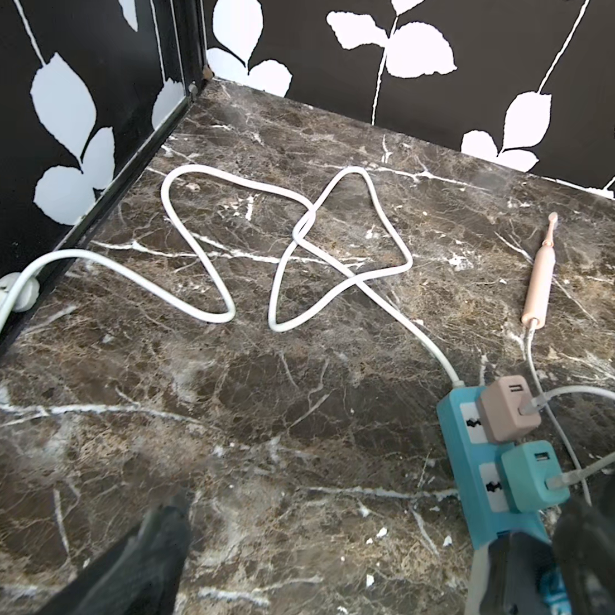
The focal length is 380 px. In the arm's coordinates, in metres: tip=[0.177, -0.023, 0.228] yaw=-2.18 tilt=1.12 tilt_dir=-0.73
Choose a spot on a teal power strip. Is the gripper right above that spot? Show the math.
Teal power strip: pixel (491, 516)
Going straight down, the gripper lands at: (290, 570)
Gap right in the image ≈ 0.147 m
Gap up in the image ≈ 0.033 m
Image right, in the arm's axes = (cos(yaw), sin(yaw)) = (cos(-2.18), sin(-2.18)) = (-0.572, -0.820)
Image up, in the arm's axes = (-sin(yaw), cos(yaw)) = (0.820, -0.572)
Move = gap right × image right + gap up × image up = 0.147 × (-0.572, -0.820) + 0.033 × (0.820, -0.572) = (-0.057, -0.139) m
Goal = tip + move = (0.177, -0.023) + (-0.057, -0.139) = (0.120, -0.162) m
Distance to move = √((-0.057)² + (-0.139)²) = 0.150 m
Lined up (within 0.02 m)? 0.150 ≥ 0.02, so no
